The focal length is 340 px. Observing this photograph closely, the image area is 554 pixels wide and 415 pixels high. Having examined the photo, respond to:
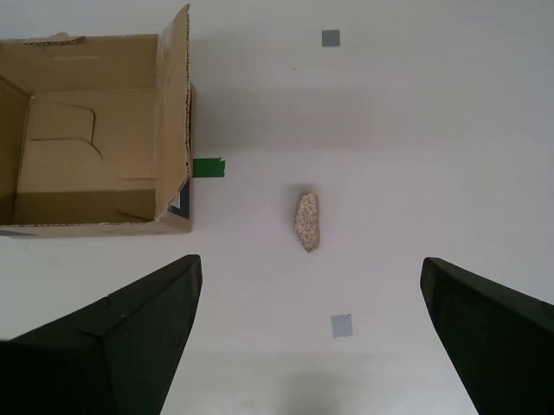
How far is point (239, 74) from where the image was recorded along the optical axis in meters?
0.464

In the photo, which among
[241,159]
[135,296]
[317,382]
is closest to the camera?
[135,296]

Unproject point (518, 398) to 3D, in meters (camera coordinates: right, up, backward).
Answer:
(0.048, -0.038, -0.068)

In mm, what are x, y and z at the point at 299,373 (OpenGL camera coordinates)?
(17, -189, -386)

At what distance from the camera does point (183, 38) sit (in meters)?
0.281

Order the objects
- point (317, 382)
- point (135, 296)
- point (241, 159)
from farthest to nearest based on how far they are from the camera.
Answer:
point (241, 159)
point (317, 382)
point (135, 296)

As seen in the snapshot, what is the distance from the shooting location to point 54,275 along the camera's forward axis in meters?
0.414

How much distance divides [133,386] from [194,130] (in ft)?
1.366

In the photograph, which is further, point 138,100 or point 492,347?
point 138,100

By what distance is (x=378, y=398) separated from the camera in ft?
1.244

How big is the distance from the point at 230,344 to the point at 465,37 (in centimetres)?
51.5

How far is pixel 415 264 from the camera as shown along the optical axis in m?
0.405

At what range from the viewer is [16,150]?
0.432 meters

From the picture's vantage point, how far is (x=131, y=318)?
0.066 metres

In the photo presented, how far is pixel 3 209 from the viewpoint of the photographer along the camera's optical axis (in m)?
0.409

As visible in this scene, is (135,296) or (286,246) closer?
(135,296)

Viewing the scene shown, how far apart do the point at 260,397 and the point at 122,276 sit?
8.66 inches

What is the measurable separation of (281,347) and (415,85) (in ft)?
1.257

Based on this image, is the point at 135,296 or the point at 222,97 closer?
the point at 135,296

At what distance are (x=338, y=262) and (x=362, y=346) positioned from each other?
0.100 metres

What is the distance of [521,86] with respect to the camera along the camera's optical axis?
1.465 feet

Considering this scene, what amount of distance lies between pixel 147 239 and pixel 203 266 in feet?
0.265

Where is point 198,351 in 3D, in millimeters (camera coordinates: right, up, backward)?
(-101, -166, -393)
